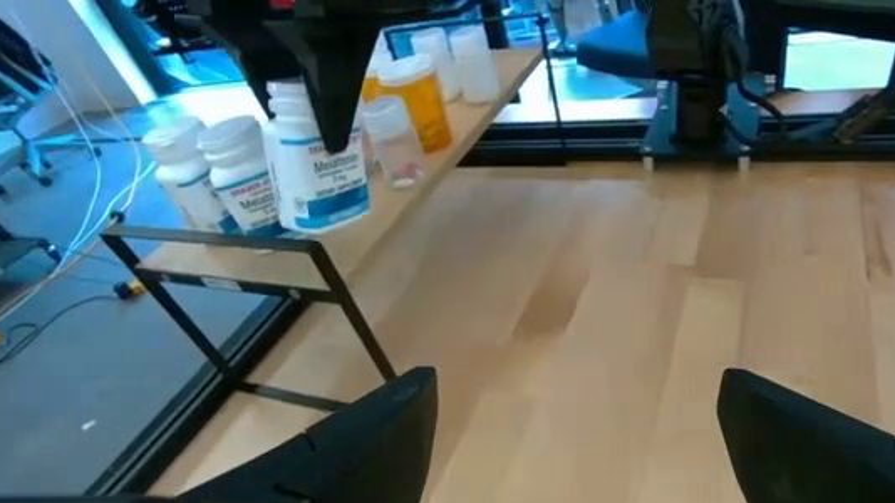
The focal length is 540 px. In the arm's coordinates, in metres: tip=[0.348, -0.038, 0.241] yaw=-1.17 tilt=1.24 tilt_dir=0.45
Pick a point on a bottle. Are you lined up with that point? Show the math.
Bottle: pixel (181, 175)
Going straight down, the gripper lands: below the image
Error right in the image: about -0.257 m
Error up in the image: about 0.271 m
Image right, in the arm's axes = (cos(yaw), sin(yaw)) = (cos(-1.17), sin(-1.17)) = (0.390, -0.921)
Image up, in the arm's axes = (-sin(yaw), cos(yaw)) = (0.921, 0.390)
Move = error right * image right + error up * image up = -0.257 * (0.390, -0.921) + 0.271 * (0.921, 0.390) = (0.149, 0.342) m
Target = tip + move = (0.348, -0.038) + (0.149, 0.342) = (0.497, 0.304) m
Distance to move = sqrt(0.149^2 + 0.342^2) = 0.373 m
Lined up (within 0.02 m)? 0.373 >= 0.02, so no
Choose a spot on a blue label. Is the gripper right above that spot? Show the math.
Blue label: pixel (342, 207)
Going straight down, the gripper lands: below the image
Error right in the image: about -0.133 m
Error up in the image: about 0.222 m
Image right, in the arm's axes = (cos(yaw), sin(yaw)) = (cos(-1.17), sin(-1.17)) = (0.390, -0.921)
Image up, in the arm's axes = (-sin(yaw), cos(yaw)) = (0.921, 0.390)
Move = error right * image right + error up * image up = -0.133 * (0.390, -0.921) + 0.222 * (0.921, 0.390) = (0.153, 0.209) m
Target = tip + move = (0.348, -0.038) + (0.153, 0.209) = (0.501, 0.171) m
Distance to move = sqrt(0.153^2 + 0.209^2) = 0.259 m
Lined up (within 0.02 m)? 0.259 >= 0.02, so no
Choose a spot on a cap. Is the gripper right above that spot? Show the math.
Cap: pixel (401, 72)
Going straight down, the gripper lands: below the image
Error right in the image: about -0.111 m
Error up in the image: about 0.359 m
Image right, in the arm's axes = (cos(yaw), sin(yaw)) = (cos(-1.17), sin(-1.17)) = (0.390, -0.921)
Image up, in the arm's axes = (-sin(yaw), cos(yaw)) = (0.921, 0.390)
Move = error right * image right + error up * image up = -0.111 * (0.390, -0.921) + 0.359 * (0.921, 0.390) = (0.287, 0.242) m
Target = tip + move = (0.348, -0.038) + (0.287, 0.242) = (0.635, 0.204) m
Distance to move = sqrt(0.287^2 + 0.242^2) = 0.375 m
Lined up (within 0.02 m)? 0.375 >= 0.02, so no
